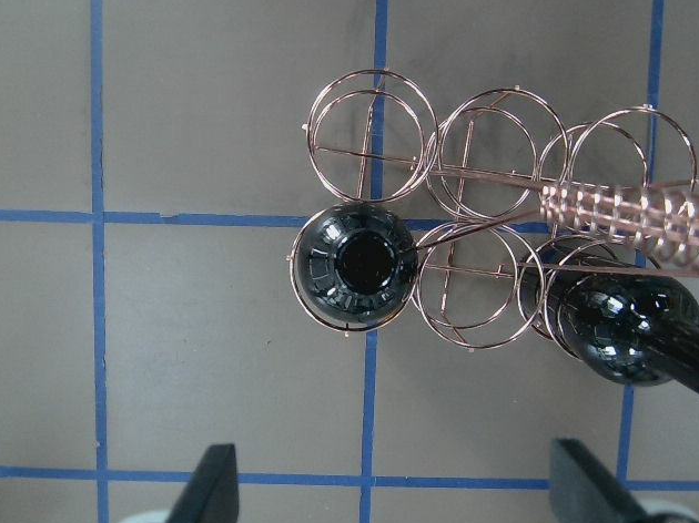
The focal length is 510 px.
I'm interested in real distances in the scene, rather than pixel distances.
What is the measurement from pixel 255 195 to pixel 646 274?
30.6 centimetres

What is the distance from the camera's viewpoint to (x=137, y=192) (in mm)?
451

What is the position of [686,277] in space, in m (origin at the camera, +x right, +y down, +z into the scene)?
(0.304, 0.015, 0.457)

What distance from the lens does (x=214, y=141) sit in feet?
1.465

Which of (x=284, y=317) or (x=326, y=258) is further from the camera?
(x=284, y=317)

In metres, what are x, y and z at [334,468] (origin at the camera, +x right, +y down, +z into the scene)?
(-0.014, 0.192, 0.476)

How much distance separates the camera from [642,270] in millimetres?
307

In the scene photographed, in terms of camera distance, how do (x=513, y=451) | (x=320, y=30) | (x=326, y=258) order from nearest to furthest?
1. (x=326, y=258)
2. (x=320, y=30)
3. (x=513, y=451)

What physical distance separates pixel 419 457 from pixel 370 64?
1.167ft

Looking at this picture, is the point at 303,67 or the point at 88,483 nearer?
the point at 303,67

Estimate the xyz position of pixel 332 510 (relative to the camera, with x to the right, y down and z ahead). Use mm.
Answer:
(-16, 233, 480)

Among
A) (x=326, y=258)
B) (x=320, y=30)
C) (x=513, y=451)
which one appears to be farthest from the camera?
(x=513, y=451)

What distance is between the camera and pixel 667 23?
0.434 meters

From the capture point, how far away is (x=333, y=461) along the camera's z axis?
47.5 centimetres

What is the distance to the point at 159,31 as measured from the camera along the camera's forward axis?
0.437 m

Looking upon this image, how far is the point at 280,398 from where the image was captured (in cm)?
46.9

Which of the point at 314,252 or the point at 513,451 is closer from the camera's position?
the point at 314,252

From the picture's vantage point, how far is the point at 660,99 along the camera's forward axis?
44.1cm

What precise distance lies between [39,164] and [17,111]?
0.160 ft

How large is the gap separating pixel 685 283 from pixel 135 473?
532 millimetres

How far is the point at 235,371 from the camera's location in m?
0.467

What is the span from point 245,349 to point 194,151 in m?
0.181

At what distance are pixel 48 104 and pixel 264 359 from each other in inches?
11.45
